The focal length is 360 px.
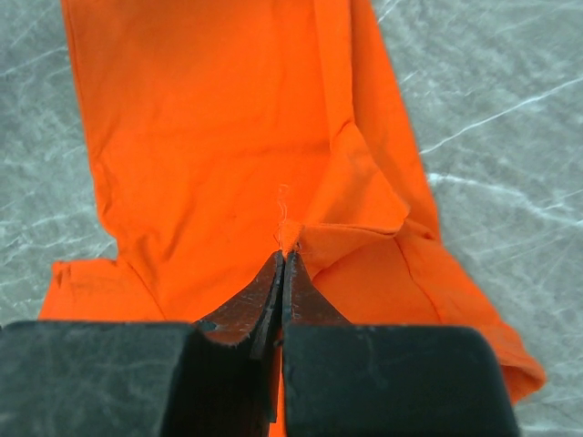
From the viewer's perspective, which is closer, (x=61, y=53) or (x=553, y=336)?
(x=553, y=336)

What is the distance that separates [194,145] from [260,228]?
0.371 feet

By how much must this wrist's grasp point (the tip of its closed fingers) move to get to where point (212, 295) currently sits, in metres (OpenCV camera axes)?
(-0.076, 0.057, 0.191)

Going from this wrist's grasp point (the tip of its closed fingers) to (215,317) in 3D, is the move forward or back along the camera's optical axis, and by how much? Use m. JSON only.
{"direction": "back", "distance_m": 0.066}

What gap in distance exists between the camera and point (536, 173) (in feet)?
1.052

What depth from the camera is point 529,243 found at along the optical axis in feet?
1.022

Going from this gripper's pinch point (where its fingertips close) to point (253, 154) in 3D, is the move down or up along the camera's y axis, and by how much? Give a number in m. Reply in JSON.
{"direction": "up", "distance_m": 0.081}

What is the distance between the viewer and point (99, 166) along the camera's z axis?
38.0 centimetres

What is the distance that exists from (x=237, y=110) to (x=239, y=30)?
0.311 ft

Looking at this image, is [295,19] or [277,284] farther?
[295,19]

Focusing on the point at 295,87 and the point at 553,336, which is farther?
the point at 295,87

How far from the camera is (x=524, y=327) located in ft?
0.986

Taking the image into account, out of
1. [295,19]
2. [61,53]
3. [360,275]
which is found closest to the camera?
[360,275]

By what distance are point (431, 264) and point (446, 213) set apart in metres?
0.060

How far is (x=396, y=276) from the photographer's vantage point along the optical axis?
0.295 metres

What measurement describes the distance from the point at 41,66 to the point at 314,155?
1.148 ft

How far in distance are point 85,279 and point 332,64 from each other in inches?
12.58

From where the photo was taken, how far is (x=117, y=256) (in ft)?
1.154

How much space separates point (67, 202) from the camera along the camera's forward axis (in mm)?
383

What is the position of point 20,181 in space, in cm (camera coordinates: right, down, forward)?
(-31.1, -3.9, 39.6)

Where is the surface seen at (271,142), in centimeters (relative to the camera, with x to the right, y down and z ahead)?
(-2.8, -7.4, 35.8)

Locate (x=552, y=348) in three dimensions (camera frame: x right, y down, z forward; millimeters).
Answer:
(211, 110, 295)

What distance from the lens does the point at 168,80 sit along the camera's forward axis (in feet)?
1.277

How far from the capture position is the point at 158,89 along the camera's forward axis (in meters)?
0.389

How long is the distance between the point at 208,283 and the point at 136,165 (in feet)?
0.489

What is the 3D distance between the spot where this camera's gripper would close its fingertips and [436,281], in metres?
0.185

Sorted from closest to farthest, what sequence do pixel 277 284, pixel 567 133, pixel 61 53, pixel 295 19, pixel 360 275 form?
pixel 277 284 → pixel 360 275 → pixel 567 133 → pixel 295 19 → pixel 61 53
